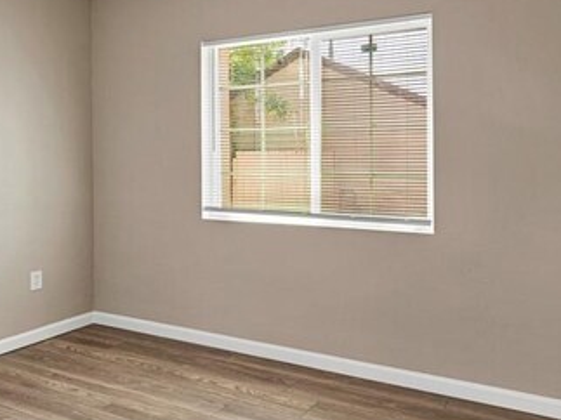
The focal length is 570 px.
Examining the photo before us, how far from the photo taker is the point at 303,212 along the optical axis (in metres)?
3.60

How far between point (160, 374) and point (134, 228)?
3.84 ft

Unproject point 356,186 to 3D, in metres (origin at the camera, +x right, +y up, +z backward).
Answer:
(0.45, 0.15, -3.37)

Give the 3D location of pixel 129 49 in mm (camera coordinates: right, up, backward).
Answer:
(-1102, 1178, -4100)

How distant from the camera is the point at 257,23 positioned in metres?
3.52

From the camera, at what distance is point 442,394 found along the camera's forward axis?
3.11 m

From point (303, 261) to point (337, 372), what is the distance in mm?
665

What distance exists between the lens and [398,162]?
321 centimetres

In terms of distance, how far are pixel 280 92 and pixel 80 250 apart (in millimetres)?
1965

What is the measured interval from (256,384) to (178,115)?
182 centimetres

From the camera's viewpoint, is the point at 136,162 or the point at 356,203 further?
the point at 136,162

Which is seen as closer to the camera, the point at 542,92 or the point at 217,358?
the point at 542,92

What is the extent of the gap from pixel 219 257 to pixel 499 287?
5.82 feet

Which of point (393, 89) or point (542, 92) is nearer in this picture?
point (542, 92)

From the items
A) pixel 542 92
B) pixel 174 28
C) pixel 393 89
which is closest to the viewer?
pixel 542 92

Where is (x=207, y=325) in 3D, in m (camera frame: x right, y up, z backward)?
(-0.48, -0.76, -3.94)

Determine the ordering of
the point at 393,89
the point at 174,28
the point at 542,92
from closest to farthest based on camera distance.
the point at 542,92 < the point at 393,89 < the point at 174,28

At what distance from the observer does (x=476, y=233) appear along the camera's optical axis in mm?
2932

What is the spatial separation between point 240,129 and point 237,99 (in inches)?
7.9

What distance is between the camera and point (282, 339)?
143 inches

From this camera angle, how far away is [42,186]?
4032 mm

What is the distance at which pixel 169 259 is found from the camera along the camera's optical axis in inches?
160

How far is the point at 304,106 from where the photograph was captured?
3.53 metres
